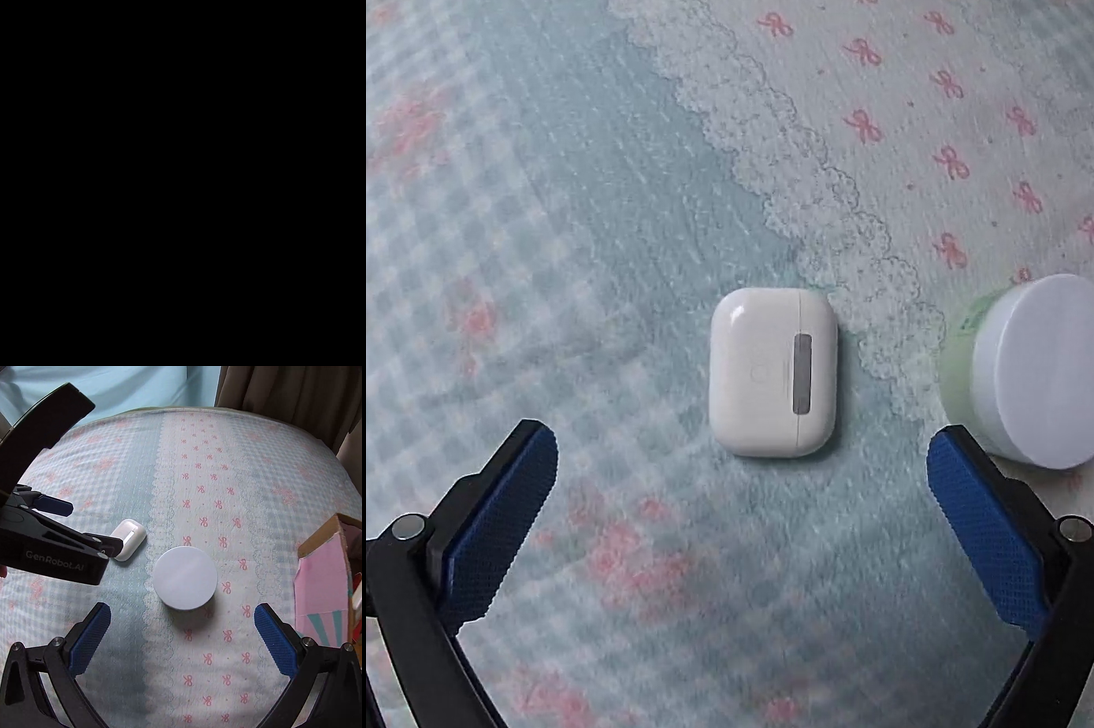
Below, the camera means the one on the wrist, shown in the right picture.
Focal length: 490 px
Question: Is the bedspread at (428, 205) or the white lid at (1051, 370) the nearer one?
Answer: The white lid is in front.

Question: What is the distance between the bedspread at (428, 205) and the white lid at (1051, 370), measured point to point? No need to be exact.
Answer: The distance is about 25 cm.

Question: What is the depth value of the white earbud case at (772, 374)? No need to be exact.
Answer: Estimated at 16 cm.

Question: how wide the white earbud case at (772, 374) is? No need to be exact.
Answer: The white earbud case at (772, 374): about 4 cm.

